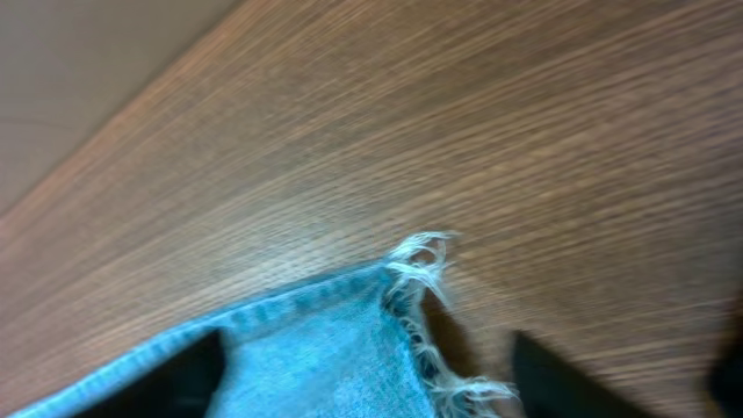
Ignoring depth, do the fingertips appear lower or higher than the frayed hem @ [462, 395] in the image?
higher

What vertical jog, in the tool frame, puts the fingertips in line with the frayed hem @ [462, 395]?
2.2 inches down

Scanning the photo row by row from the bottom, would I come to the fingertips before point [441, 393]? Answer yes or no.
no

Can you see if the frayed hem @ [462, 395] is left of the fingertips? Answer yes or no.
no

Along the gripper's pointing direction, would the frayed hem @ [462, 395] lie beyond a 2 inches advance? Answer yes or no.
no

